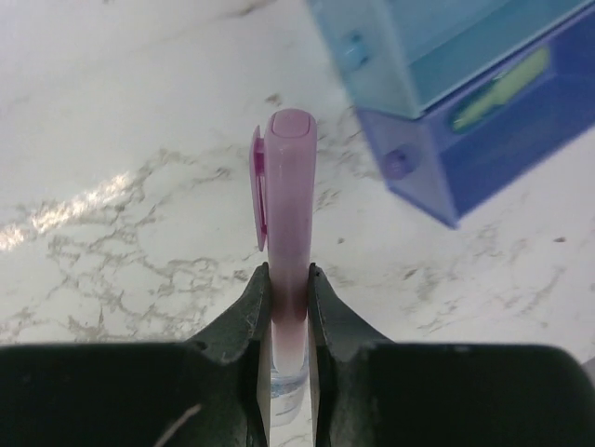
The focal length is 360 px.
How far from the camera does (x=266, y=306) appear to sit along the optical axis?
0.108m

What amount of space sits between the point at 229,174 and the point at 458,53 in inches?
6.48

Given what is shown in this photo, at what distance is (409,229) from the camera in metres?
0.305

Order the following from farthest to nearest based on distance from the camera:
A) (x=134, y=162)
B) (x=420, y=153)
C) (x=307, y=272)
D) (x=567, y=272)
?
(x=567, y=272)
(x=134, y=162)
(x=420, y=153)
(x=307, y=272)

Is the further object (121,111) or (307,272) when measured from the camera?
(121,111)

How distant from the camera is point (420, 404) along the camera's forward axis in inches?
1.21

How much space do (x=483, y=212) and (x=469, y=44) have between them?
0.151m

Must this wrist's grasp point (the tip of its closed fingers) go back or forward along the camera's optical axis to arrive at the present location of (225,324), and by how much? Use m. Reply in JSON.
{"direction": "back", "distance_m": 0.061}

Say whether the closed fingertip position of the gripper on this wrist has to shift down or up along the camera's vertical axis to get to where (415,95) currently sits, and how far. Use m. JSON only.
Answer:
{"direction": "up", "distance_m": 0.084}

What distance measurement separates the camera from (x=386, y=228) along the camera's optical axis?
0.976 feet

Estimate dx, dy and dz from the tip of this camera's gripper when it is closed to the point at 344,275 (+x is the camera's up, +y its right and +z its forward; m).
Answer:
(-0.022, 0.042, 0.154)

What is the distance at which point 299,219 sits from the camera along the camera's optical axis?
0.105 meters

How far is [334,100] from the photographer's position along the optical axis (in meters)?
0.245

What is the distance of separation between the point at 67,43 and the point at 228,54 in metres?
0.085

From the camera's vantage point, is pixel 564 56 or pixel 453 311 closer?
pixel 564 56

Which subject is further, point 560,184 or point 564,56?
point 560,184

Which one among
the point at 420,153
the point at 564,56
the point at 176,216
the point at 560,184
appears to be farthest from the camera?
the point at 560,184

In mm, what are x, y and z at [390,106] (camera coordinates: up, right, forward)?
(65, 52, 199)

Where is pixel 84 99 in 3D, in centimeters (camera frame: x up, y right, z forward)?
(7.0, -12.0, 20.3)

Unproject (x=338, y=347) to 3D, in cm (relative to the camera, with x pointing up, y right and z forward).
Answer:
(-2.4, 0.8, 7.0)

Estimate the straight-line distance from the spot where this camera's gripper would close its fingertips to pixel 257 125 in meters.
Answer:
0.124

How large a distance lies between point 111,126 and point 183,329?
154 millimetres

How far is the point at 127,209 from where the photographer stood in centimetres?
23.2

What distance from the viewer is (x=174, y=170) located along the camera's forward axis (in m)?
0.232

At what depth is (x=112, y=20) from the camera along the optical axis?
19.4cm

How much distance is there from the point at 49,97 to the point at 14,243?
92 millimetres

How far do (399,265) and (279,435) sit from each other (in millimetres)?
202
